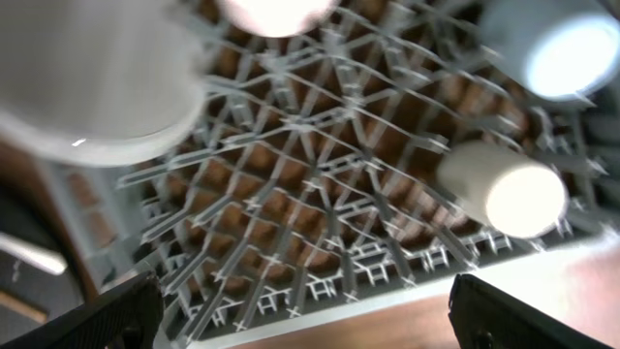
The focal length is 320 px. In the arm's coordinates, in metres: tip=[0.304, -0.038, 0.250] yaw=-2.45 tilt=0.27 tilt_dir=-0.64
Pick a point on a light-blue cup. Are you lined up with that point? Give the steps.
Light-blue cup: pixel (562, 44)
Going straight down, the gripper lands at: (323, 170)
Offset right in the image: about 0.157 m
Offset up in the image: about 0.102 m
Image right, in the arm's axes = (cos(yaw), sin(yaw)) = (cos(-2.45), sin(-2.45)) = (-0.770, -0.638)
Image up, in the arm's axes = (-sin(yaw), cos(yaw)) = (0.638, -0.770)
Move = offset right * image right + offset up * image up = 0.157 * (-0.770, -0.638) + 0.102 * (0.638, -0.770) = (-0.056, -0.179) m
Target = tip + move = (0.304, -0.038) + (-0.056, -0.179) = (0.248, -0.217) m
Distance to move = sqrt((-0.056)^2 + (-0.179)^2) = 0.188 m
Lined up (within 0.02 m)? 0.188 >= 0.02, so no
